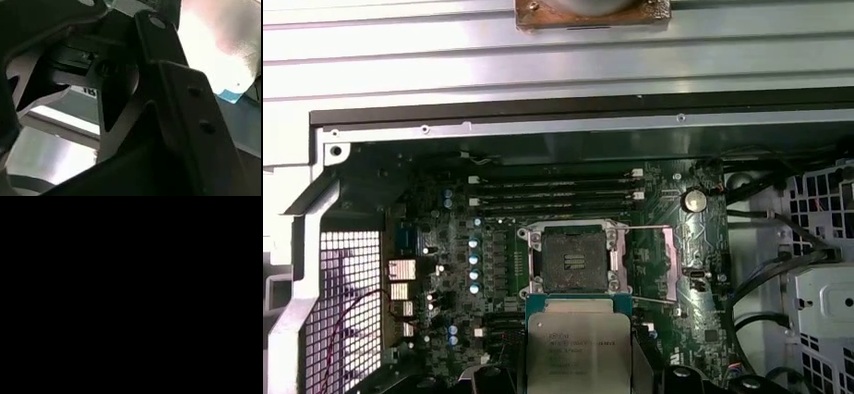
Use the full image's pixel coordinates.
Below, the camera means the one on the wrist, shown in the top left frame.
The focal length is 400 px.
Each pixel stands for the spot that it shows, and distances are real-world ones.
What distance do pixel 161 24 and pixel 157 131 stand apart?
0.036 meters

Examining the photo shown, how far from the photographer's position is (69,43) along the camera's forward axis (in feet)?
0.332

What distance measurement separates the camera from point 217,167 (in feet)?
0.232

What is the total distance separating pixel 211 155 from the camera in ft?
0.237

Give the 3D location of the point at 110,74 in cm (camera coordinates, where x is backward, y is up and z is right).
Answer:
(-11.1, 0.6, -0.5)

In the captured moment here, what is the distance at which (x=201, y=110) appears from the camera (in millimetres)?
81

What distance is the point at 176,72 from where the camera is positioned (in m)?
0.089

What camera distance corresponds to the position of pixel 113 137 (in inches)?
4.03

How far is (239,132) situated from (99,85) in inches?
8.17

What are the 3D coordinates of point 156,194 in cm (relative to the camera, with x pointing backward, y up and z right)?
(-7.2, -1.7, 0.5)

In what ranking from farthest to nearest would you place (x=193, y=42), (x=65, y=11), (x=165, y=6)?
(x=193, y=42) → (x=165, y=6) → (x=65, y=11)

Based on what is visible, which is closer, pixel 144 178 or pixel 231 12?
pixel 144 178

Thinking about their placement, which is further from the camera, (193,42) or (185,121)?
(193,42)

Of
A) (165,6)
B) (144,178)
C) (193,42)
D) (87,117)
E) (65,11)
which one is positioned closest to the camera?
(144,178)

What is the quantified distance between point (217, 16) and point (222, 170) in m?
0.079

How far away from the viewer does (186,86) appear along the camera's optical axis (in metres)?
0.086

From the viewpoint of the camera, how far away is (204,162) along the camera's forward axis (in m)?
0.071

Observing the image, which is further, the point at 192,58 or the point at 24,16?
the point at 192,58

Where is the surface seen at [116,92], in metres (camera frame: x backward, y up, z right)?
(-0.109, 0.001, -0.003)

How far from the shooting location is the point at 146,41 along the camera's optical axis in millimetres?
99
